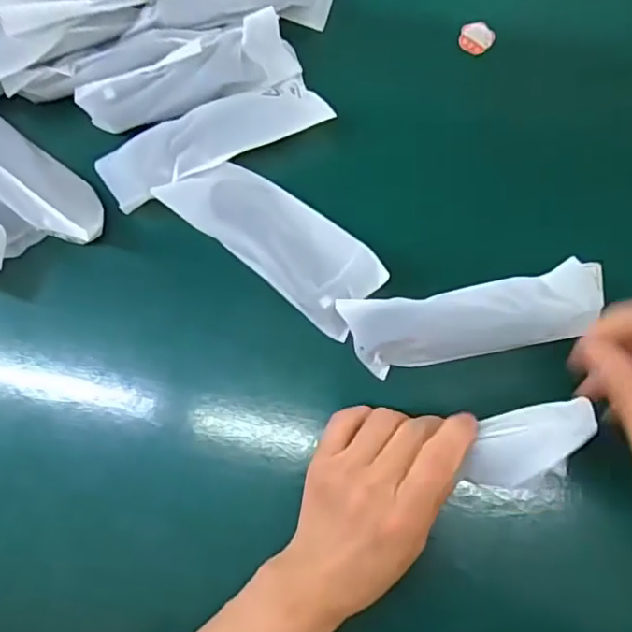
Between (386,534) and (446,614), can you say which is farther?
(446,614)

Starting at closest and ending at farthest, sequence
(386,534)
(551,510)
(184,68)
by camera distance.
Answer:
(386,534), (551,510), (184,68)

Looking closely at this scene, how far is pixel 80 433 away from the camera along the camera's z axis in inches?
14.73

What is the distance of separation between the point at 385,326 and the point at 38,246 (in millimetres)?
247

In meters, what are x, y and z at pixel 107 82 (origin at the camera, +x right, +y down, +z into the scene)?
(-0.141, -0.158, 0.386)

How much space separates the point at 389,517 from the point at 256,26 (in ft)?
1.041

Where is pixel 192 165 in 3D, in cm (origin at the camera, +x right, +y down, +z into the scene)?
(-8.1, -9.9, 37.2)

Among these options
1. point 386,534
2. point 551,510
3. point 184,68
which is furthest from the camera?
point 184,68

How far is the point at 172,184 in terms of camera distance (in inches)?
14.51

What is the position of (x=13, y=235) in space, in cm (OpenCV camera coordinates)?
(-20.5, -5.5, 38.6)

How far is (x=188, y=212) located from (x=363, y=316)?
5.25 inches

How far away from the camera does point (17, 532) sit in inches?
14.93

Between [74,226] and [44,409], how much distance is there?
123 millimetres

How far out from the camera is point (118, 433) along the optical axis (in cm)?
37.4

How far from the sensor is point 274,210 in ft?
1.188

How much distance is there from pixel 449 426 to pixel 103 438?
0.224 m

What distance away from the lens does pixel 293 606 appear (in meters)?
0.302

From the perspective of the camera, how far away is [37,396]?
0.379 m

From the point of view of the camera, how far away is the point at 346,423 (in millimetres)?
329

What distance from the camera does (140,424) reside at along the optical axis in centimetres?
37.4

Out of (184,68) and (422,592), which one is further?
(184,68)

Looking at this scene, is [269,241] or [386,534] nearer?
[386,534]

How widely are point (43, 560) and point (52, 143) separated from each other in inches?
11.93
